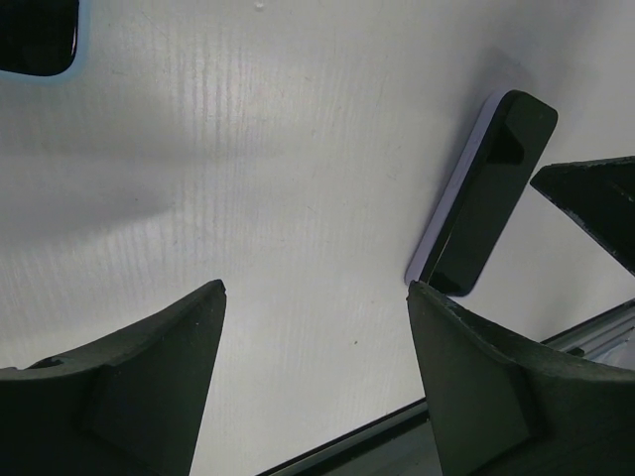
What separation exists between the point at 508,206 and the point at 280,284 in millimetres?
178

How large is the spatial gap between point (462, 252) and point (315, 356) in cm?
12.7

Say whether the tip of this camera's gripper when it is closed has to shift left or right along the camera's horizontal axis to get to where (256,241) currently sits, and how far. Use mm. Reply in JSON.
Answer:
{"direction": "left", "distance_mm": 31}

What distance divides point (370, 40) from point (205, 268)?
0.137 metres

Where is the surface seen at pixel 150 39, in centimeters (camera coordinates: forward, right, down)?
(14.1, -6.2, -7.5)

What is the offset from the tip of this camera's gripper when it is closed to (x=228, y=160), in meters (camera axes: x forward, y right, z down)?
(0.026, -0.039, -0.055)

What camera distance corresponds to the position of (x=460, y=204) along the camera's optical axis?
254mm

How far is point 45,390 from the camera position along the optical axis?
54mm

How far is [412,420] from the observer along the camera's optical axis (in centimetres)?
38.2

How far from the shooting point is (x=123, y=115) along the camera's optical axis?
0.480ft

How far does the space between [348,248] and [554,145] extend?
0.203 m

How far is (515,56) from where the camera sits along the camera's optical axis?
9.59 inches

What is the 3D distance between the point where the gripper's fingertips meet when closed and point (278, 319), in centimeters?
9.1

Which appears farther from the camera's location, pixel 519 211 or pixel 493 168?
pixel 519 211

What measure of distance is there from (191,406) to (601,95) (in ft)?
1.230

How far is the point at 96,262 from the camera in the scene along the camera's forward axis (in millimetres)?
164

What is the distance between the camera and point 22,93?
0.129 meters

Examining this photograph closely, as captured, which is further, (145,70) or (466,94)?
(466,94)

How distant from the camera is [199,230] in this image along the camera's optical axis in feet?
0.600

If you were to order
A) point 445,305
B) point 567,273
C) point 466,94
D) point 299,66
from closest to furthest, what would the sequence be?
point 445,305, point 299,66, point 466,94, point 567,273

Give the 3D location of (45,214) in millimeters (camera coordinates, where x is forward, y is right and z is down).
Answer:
(147, -105, -11)

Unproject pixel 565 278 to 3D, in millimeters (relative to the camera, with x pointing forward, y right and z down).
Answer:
(433, 275, 38)

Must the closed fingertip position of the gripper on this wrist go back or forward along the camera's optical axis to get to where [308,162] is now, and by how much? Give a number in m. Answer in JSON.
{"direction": "forward", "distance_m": 0.048}

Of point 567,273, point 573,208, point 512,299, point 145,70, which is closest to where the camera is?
point 145,70

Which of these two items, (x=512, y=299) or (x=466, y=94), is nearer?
(x=466, y=94)

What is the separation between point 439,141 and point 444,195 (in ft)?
0.131

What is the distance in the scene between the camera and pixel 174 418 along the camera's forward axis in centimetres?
10.0
